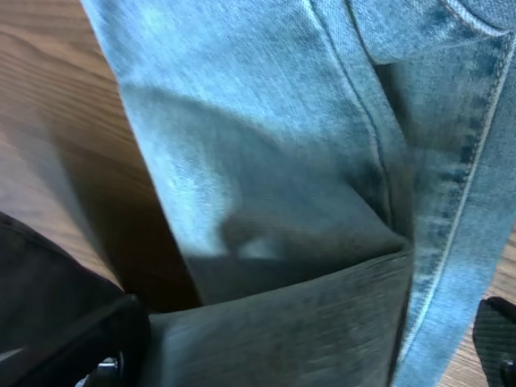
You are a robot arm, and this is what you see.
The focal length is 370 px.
The jeans near (345, 102): offset from the fingertips, in the hand frame?
Answer:
1.3 centimetres right, 3.9 centimetres up, 7.1 centimetres forward
